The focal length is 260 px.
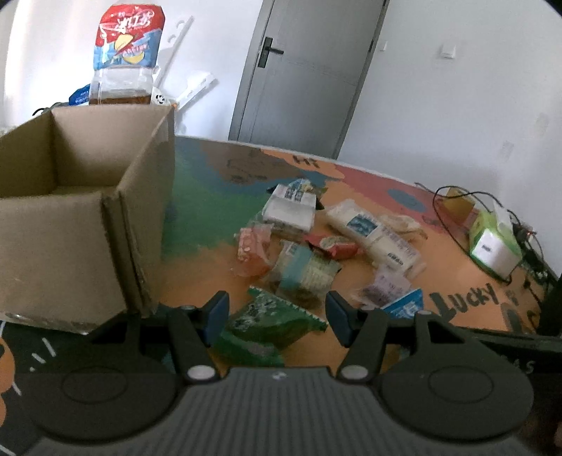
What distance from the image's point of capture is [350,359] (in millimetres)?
65

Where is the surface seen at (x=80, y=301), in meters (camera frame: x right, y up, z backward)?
(-0.094, -0.032, -0.094)

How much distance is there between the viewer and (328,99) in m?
1.722

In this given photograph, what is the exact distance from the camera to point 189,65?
4.637 feet

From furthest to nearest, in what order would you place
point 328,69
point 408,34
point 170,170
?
point 328,69 → point 408,34 → point 170,170

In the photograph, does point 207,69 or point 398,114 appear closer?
point 398,114

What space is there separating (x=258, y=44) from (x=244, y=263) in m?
1.772

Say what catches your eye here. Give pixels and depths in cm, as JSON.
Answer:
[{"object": "open cardboard box", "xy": [80, 214], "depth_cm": 7.2}, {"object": "white block-shaped packet", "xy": [291, 207], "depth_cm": 27.0}, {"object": "grey door", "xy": [302, 80], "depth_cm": 161.0}, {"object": "green snack bag", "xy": [267, 326], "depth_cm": 14.2}, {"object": "green tissue box", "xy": [495, 238], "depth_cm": 31.9}, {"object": "pale blue-and-cream packet", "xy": [305, 270], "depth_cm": 20.3}]

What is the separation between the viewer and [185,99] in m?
1.477

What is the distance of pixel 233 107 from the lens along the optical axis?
5.442 ft

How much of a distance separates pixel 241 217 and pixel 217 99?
165.3cm

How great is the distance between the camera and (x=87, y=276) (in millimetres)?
87

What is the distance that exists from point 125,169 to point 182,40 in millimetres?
1664

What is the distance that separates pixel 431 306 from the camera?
0.234 meters

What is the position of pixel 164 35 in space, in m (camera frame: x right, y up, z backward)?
(-0.742, 1.303, -1.213)

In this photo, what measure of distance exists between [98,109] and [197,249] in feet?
0.599

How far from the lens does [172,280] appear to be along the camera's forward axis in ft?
0.608

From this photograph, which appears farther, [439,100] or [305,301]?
[439,100]
